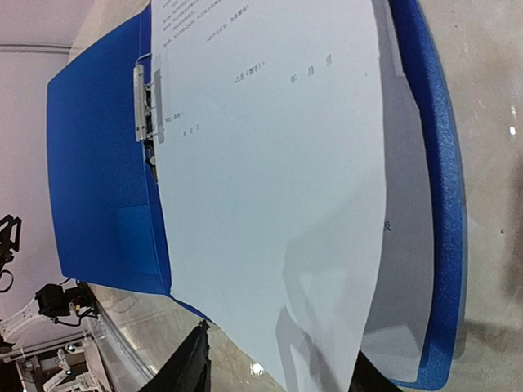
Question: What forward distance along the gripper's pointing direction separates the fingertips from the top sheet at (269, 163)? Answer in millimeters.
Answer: Still 77 mm.

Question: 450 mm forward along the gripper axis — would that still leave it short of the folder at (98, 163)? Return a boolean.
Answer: false

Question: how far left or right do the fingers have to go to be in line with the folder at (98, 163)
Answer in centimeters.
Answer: Roughly 19.2 cm to the left for the folder at (98, 163).

